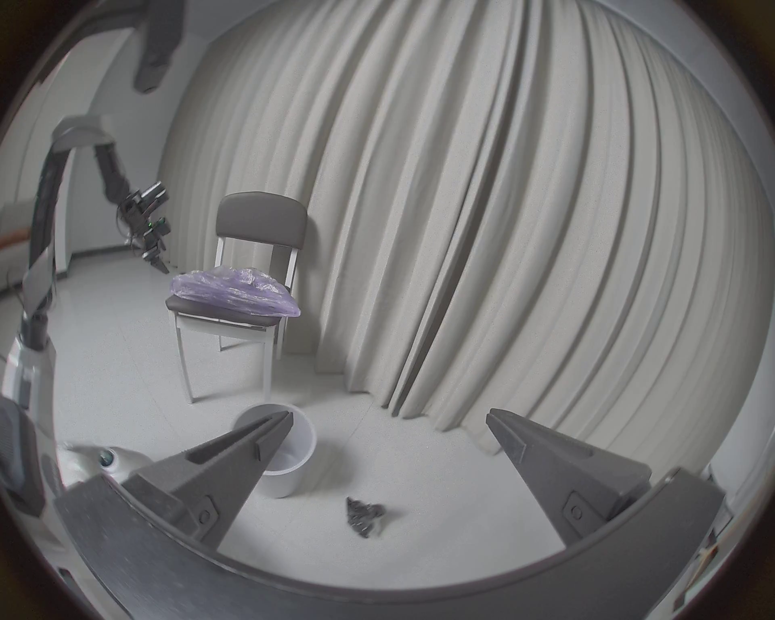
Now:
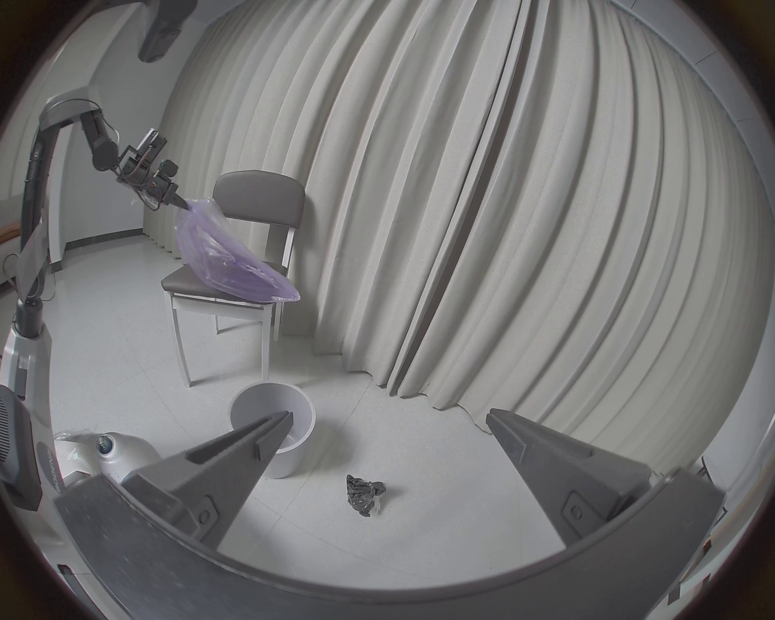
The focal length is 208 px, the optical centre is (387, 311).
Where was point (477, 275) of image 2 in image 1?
[479, 294]
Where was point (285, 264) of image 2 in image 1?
[288, 285]
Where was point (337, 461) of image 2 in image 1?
[336, 482]
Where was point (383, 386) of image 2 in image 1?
[385, 407]
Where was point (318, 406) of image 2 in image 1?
[319, 427]
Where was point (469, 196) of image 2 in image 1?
[469, 216]
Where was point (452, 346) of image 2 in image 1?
[455, 365]
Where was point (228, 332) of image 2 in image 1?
[231, 349]
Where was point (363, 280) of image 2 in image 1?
[365, 300]
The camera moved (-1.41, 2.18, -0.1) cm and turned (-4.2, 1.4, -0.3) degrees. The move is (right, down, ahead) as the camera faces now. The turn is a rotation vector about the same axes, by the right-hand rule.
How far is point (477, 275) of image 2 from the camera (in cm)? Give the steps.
Match in image 1: (479, 294)
Lens distortion: small
Corrected for the turn = (479, 294) rotated by (4.2, -1.4, 0.3) degrees = (474, 279)
Parallax in y = 279 - 275 = 4 px, too small to triangulate
Depth by eye ≈ 75.0 cm
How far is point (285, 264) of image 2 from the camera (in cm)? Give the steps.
Match in image 1: (288, 285)
Lens distortion: too large to triangulate
Depth by eye ≈ 86.4 cm
